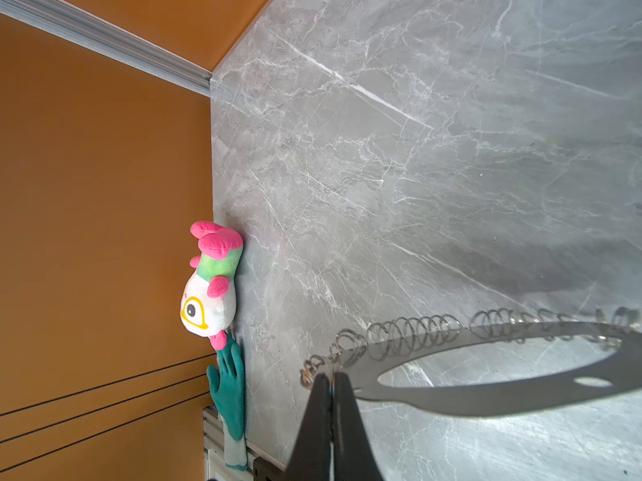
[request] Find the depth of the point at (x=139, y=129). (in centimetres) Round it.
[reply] 59 cm
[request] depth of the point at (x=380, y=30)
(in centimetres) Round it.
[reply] 30 cm
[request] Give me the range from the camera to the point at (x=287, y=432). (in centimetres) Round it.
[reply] 40 cm
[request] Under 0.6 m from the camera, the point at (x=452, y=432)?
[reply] yes
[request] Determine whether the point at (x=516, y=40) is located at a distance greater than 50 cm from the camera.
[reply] no
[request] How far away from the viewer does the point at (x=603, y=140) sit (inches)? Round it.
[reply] 7 in
